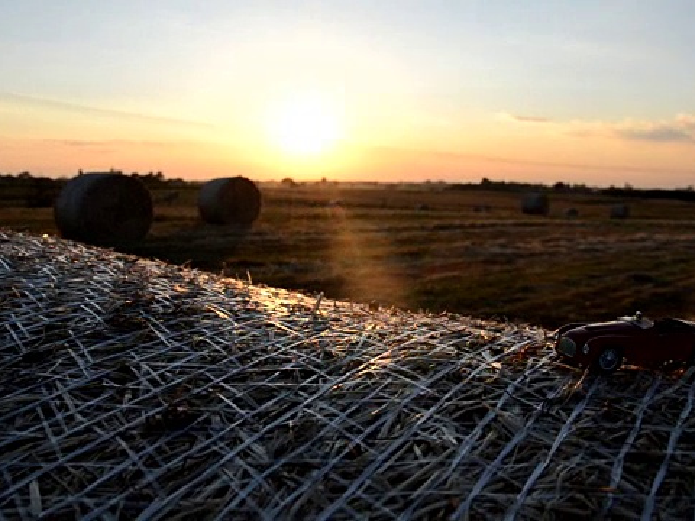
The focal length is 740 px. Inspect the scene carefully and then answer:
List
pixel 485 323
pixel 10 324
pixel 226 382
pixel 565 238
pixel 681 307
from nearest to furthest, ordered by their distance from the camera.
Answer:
pixel 226 382
pixel 10 324
pixel 485 323
pixel 681 307
pixel 565 238

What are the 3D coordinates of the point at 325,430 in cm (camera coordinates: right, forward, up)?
(-12, 399, -92)

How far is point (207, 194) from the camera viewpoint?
3482 centimetres

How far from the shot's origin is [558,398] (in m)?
4.25

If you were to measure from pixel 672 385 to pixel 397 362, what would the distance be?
171 centimetres

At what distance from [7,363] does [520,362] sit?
131 inches

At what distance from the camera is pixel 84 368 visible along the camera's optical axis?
4720 mm

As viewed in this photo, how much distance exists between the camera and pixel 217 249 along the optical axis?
79.8ft

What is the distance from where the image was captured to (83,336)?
17.2 ft

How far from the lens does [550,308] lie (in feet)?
53.6

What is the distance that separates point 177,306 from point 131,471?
7.86 feet

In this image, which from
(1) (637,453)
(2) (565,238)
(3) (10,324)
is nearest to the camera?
(1) (637,453)

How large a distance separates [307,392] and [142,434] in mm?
977

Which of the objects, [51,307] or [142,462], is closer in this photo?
[142,462]

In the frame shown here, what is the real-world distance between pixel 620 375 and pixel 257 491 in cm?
241

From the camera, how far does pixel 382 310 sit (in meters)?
7.25

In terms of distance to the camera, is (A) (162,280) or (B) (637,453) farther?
(A) (162,280)

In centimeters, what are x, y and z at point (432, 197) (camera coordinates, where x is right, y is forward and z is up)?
(883, 7641, 656)

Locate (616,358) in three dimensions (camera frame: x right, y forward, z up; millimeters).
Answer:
(1666, 4522, -606)

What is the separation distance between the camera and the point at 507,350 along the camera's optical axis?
5.14 meters

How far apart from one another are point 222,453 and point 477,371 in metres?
1.72

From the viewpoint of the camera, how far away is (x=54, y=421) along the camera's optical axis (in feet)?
13.6

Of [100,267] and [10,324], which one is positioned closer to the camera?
[10,324]
